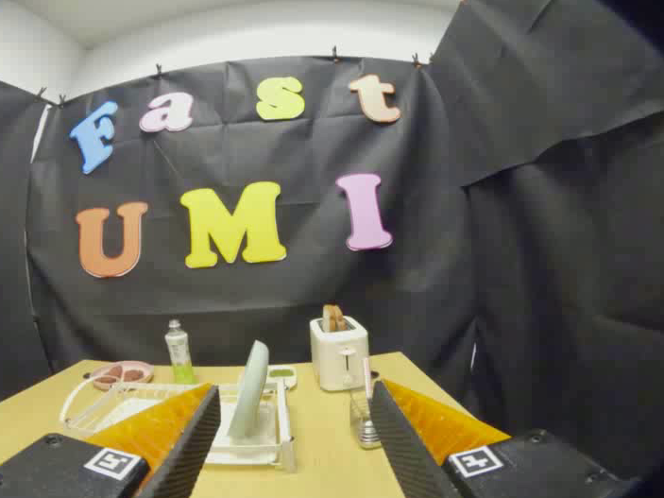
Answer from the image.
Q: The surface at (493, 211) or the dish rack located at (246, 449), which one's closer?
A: dish rack located at (246, 449)
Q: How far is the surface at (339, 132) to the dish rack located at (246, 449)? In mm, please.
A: 1151
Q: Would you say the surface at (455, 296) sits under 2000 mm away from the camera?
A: yes
